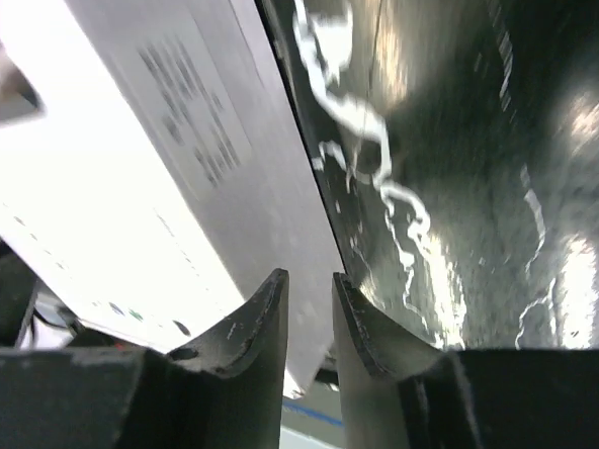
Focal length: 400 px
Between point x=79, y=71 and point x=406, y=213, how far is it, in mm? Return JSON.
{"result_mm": 124}
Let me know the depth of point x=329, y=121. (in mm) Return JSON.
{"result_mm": 154}
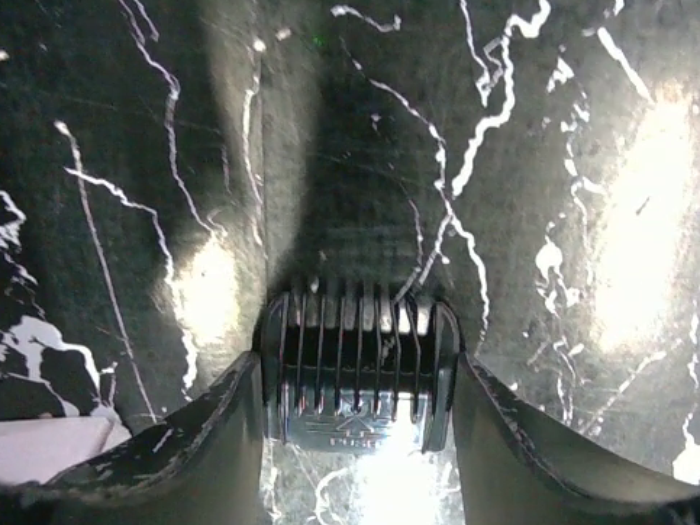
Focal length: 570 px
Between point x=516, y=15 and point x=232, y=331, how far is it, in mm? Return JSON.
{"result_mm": 99}
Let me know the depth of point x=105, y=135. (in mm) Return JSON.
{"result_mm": 126}
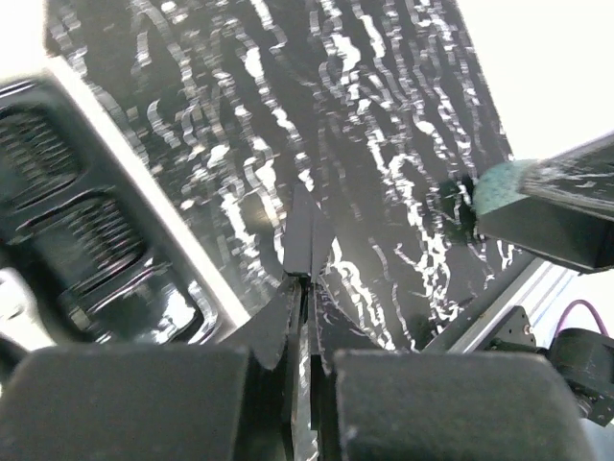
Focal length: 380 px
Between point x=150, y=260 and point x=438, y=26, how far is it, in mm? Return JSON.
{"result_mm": 507}
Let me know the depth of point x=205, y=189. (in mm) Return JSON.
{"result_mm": 319}
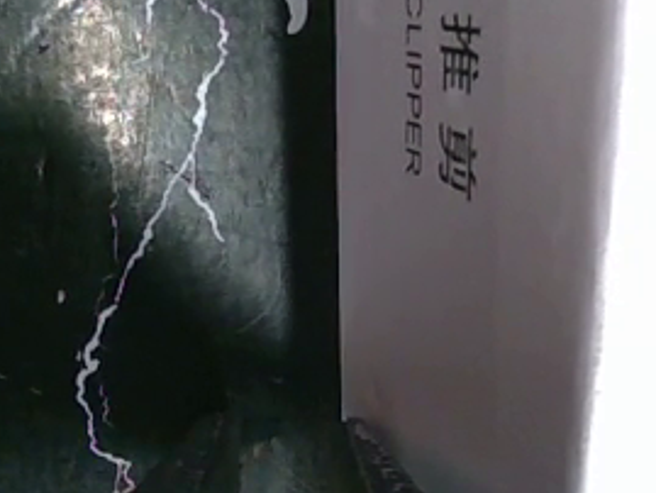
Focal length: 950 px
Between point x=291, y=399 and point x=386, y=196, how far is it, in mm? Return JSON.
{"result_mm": 40}
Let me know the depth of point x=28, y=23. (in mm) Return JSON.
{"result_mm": 124}
